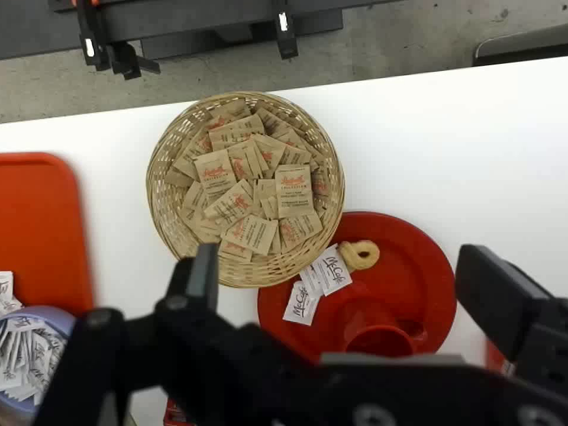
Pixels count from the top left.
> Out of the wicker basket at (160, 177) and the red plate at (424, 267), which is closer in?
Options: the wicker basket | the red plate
the wicker basket
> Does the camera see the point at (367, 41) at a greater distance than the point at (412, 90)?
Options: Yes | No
Yes
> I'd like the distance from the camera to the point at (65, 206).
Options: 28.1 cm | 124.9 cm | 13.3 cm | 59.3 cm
59.3 cm
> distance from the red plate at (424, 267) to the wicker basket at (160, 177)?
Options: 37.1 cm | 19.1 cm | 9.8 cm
37.1 cm
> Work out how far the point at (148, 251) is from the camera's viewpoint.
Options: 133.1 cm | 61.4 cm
61.4 cm
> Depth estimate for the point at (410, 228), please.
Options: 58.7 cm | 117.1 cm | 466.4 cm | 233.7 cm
58.7 cm
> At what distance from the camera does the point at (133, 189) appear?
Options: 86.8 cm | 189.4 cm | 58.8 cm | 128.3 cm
58.8 cm
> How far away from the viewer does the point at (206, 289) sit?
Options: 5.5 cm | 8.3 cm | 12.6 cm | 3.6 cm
12.6 cm
